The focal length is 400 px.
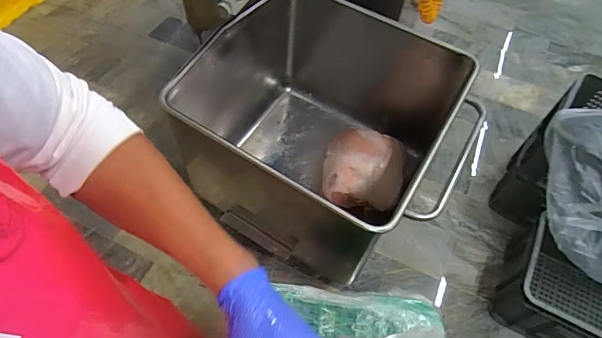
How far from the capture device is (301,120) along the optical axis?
5.344ft

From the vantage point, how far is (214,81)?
5.479ft

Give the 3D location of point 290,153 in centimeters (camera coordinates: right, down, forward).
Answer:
(-4.1, -6.1, 152.8)

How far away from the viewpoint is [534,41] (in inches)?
82.17

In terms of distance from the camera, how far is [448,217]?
158.5 centimetres

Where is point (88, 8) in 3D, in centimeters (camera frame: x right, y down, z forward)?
(-122.1, -92.6, 227.5)

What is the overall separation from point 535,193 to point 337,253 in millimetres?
782

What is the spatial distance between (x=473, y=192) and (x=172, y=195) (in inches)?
59.31

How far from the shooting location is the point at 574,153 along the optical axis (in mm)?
1118

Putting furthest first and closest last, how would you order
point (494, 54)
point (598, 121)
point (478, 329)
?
point (494, 54), point (478, 329), point (598, 121)

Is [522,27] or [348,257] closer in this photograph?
[348,257]

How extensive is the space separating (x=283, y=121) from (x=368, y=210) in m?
0.518

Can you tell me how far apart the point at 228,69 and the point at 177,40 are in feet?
2.087

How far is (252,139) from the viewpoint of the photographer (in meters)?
1.577

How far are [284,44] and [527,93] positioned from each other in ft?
3.835

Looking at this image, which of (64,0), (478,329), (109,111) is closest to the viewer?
(109,111)

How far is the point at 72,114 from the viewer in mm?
344

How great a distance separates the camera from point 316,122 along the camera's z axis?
63.60 inches

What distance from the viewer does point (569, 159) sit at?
1.135 meters

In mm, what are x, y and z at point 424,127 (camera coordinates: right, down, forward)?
(437, -146, 1413)

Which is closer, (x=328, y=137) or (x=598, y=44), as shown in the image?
(x=328, y=137)

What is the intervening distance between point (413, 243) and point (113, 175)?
1372 mm

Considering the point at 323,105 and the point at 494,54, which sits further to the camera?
the point at 494,54
